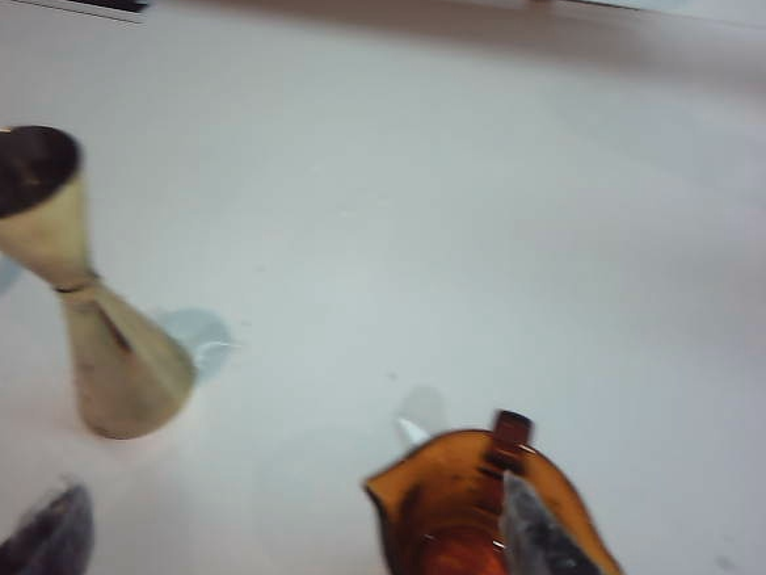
If a detector's box for the cup located at (450, 511) landed squarely on the jigger located at (70, 299), is the box displaced to the left or right of where it belongs?

left

If motion from the cup located at (450, 511)'s position to the jigger located at (70, 299)'s position continued one more equal step, would it end up to the left or right of the jigger located at (70, 299)?

left

